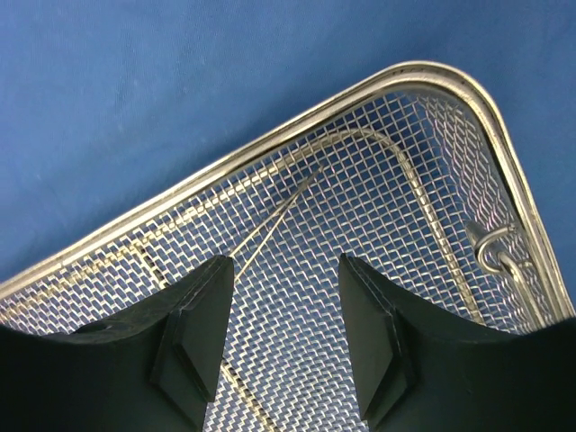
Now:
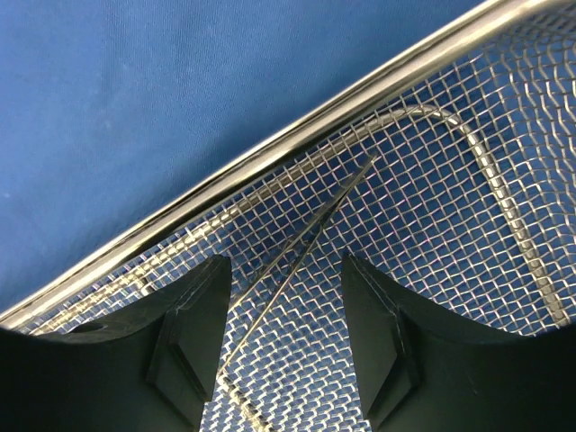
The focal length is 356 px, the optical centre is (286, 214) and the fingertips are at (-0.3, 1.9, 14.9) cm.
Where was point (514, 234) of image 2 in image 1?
[433, 233]
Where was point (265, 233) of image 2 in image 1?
[238, 219]
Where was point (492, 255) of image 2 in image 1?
[416, 249]
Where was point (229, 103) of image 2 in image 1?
[214, 117]
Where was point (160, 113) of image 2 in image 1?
[161, 121]
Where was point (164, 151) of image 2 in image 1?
[162, 150]
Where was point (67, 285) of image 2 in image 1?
[79, 250]
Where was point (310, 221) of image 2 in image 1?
[272, 213]
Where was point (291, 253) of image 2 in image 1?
[258, 237]
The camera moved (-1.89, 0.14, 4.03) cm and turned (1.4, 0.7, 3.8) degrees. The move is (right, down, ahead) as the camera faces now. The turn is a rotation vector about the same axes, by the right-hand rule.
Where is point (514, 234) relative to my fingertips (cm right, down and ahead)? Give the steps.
Same point in image 1: (433, 233)
Lens distortion: small
With the camera's turn undone = (433, 233) rotated by (-1.4, -0.7, -3.8) degrees = (429, 232)
Parallax in x = 429 − 514 = -85 px
Pixels from centre = 429 − 286 = 143 px
Depth = (focal length × move right − pixels from centre × move ahead) ÷ parallax = (356 × (-1.89) − 143 × 4.03) ÷ (-85) = (-672.84 − 576.29) ÷ (-85) = -1249.13 ÷ (-85) = 14.7 cm
Right of the camera ≈ 9.6 cm
Down from the camera ≈ 0.8 cm
From the fingertips = (right, down, depth) − fingertips = (9.6, 0.8, 14.7) − (-0.3, 1.9, 14.9) = (9.9, -1.1, -0.2) cm
Is that point where the fingertips would close? no
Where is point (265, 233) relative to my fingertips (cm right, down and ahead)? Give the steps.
Same point in image 1: (238, 219)
Lens distortion: small
With the camera's turn undone = (238, 219) rotated by (-1.4, -0.7, -3.8) degrees = (234, 231)
Parallax in x = 234 − 265 = -31 px
Pixels from centre = 234 − 286 = -52 px
Depth = (focal length × move right − pixels from centre × move ahead) ÷ parallax = (356 × (-1.89) − (-52) × 4.03) ÷ (-31) = (-672.84 − (-209.56)) ÷ (-31) = -463.28 ÷ (-31) = 14.9 cm
Right of the camera = (x − centre x) × depth ÷ focal length = (265 − 286) × 14.9 ÷ 356 = -0.9 cm
Down from the camera = (y − centre y) × depth ÷ focal length = (233 − 214) × 14.9 ÷ 356 = 0.8 cm
From the fingertips = (right, down, depth) − fingertips = (-0.9, 0.8, 14.9) − (-0.3, 1.9, 14.9) = (-0.6, -1.1, 0.0) cm
Is that point where the fingertips would close? maybe
